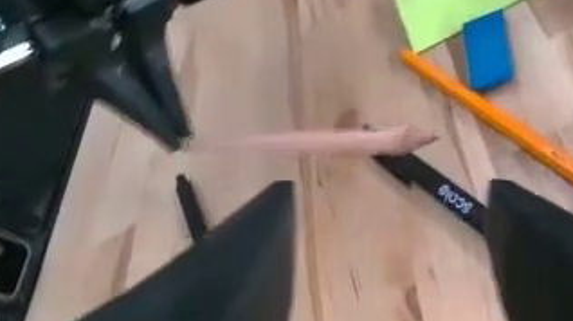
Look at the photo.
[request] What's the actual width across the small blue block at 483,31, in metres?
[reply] Roughly 0.020 metres.
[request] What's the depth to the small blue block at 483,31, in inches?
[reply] Roughly 11.0 inches.
